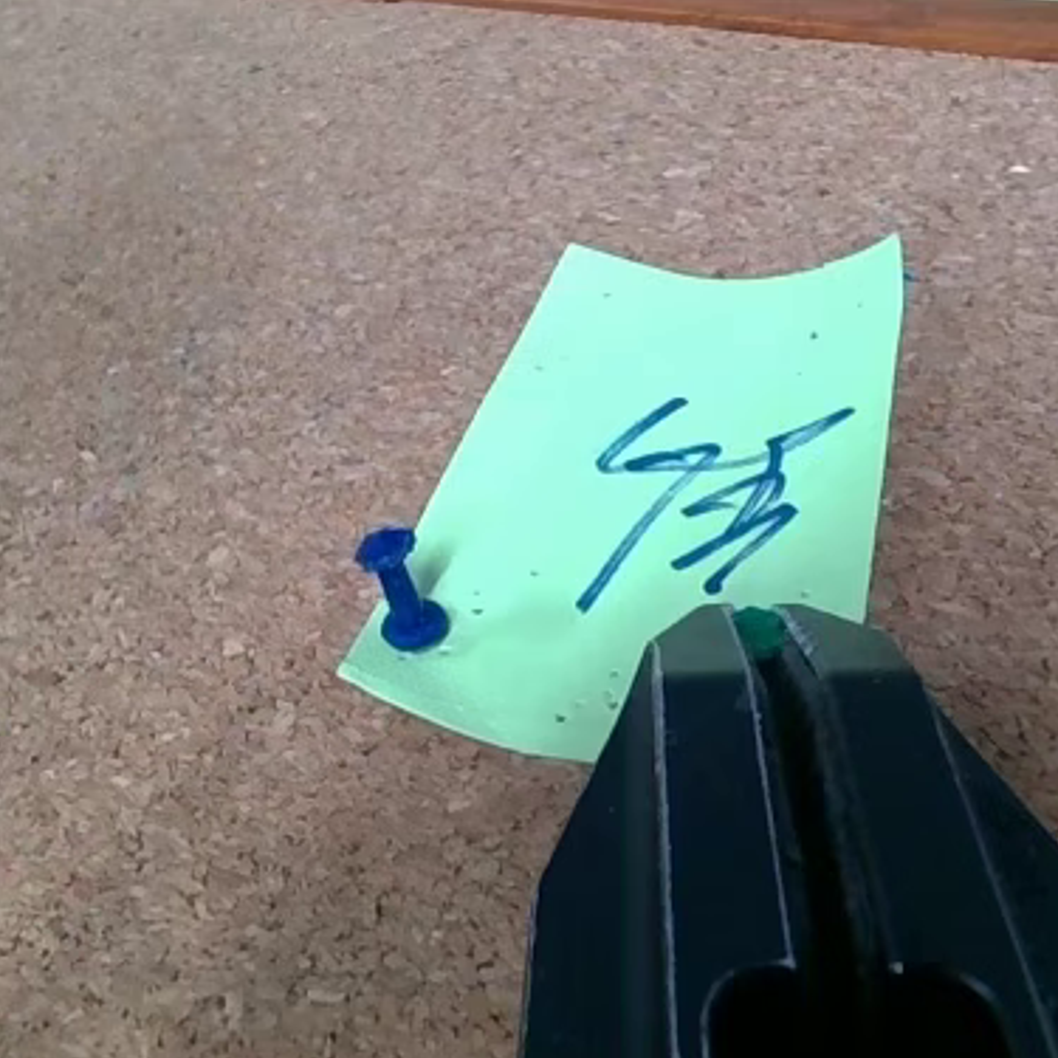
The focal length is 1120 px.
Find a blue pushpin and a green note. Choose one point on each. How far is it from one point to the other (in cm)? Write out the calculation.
Blue pushpin: at (402, 593), depth ≈ 12.0 cm
Green note: at (701, 475), depth ≈ 13.3 cm
Gap in the image plane ≈ 3.6 cm
Depth gap = 13.3 - 12.0 = 1.3 cm
Straight-line distance = √(gap in the image plane² + depth gap²) = √(3.6² + 1.3²) = 3.8 cm
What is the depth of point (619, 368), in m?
0.148
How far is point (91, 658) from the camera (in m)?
0.128
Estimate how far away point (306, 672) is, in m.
0.123
